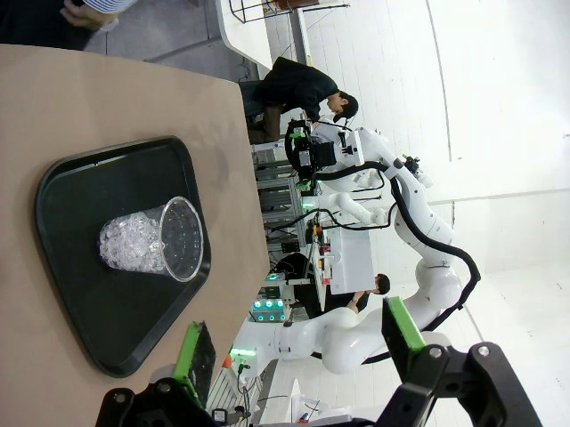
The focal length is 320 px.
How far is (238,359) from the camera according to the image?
920 mm

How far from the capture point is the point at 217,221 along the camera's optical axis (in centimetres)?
68.1

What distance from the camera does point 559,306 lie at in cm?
285.9

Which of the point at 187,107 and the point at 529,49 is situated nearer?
the point at 187,107

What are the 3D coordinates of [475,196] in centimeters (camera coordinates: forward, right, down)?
(382.0, 244.8, -47.2)

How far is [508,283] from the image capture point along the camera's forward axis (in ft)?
12.245

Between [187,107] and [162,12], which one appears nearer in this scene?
[187,107]

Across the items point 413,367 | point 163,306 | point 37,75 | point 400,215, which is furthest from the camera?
point 400,215

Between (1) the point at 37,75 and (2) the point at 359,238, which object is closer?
(1) the point at 37,75

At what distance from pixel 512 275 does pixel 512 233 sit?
24.29 inches

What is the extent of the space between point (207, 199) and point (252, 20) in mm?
702

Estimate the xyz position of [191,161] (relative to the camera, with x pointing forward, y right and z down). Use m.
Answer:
(0.538, -0.179, -0.123)

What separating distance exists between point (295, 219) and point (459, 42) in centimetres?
320.9

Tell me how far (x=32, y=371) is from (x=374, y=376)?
128.70 inches

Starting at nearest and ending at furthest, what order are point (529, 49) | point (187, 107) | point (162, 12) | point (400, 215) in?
point (187, 107) → point (400, 215) → point (162, 12) → point (529, 49)

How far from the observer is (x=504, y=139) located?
346.9 centimetres

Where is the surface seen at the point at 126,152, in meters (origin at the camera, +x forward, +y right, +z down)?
(0.385, -0.225, -0.106)

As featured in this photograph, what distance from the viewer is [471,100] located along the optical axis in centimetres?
343.4

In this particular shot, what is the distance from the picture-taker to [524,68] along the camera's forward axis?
3.049 m

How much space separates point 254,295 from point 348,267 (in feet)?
6.255

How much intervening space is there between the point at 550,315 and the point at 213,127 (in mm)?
4029

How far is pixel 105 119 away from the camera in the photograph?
13.57 inches

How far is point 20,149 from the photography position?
0.224 metres
